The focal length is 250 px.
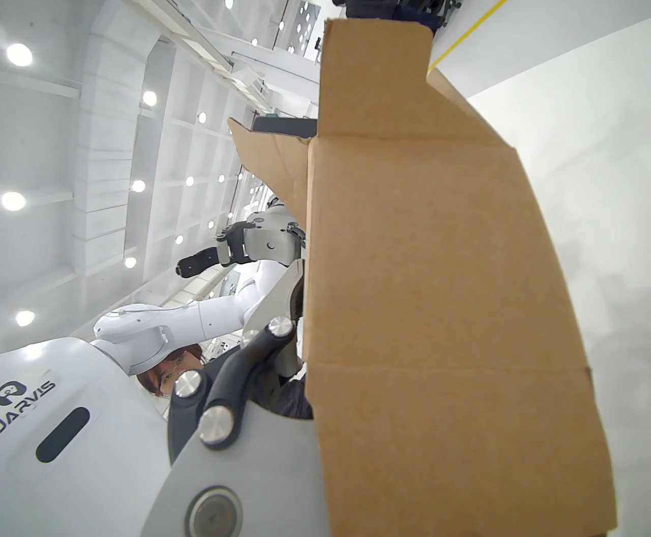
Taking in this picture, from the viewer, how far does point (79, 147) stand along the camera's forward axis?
11.156 feet

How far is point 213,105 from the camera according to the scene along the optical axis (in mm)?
5402

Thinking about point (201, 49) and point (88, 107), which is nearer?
point (88, 107)

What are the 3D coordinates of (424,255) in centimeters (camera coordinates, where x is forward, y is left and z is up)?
(6.0, -2.6, 0.0)

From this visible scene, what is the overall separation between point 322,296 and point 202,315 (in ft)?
1.72

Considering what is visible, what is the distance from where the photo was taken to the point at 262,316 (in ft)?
0.31

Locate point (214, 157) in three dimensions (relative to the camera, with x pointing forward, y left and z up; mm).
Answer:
(6005, 2670, 2466)

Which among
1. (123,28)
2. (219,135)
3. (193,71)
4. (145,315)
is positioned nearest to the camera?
(145,315)

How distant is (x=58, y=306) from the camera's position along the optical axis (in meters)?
3.58

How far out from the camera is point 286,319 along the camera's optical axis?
8.5cm

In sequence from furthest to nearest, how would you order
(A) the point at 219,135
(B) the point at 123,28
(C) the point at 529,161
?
1. (A) the point at 219,135
2. (B) the point at 123,28
3. (C) the point at 529,161

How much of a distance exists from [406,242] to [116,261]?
5832mm

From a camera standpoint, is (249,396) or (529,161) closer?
(249,396)

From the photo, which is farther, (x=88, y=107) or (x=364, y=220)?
(x=88, y=107)

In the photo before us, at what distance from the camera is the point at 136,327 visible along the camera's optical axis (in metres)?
0.47

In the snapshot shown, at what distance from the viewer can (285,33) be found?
17.902 ft

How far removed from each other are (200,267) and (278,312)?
0.17 meters

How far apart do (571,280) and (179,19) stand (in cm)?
526.1

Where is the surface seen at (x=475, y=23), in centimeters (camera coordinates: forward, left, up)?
(191.9, -134.6, 202.2)

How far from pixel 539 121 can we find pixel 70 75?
199.83 inches

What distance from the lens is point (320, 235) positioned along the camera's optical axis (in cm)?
6.5

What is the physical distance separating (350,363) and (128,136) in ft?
18.10

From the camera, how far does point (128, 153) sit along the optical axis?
4096 millimetres
